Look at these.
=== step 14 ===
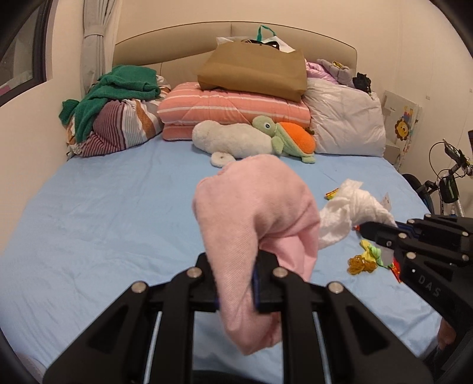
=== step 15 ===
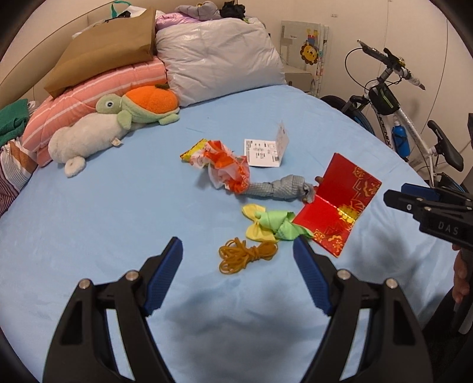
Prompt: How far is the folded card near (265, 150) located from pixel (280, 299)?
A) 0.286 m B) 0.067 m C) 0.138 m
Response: A) 0.286 m

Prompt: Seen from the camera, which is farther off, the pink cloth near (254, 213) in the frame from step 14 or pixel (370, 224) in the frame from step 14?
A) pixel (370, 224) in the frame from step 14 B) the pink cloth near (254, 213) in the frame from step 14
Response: A) pixel (370, 224) in the frame from step 14

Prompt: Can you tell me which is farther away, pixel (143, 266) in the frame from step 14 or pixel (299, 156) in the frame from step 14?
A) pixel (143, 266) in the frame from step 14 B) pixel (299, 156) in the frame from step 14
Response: B) pixel (299, 156) in the frame from step 14

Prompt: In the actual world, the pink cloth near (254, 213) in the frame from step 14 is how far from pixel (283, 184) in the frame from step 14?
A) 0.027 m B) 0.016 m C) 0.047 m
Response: A) 0.027 m

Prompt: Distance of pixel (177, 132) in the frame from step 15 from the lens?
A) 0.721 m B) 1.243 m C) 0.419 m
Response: C) 0.419 m

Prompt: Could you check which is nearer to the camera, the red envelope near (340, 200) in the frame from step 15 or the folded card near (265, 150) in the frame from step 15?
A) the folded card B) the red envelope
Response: B) the red envelope

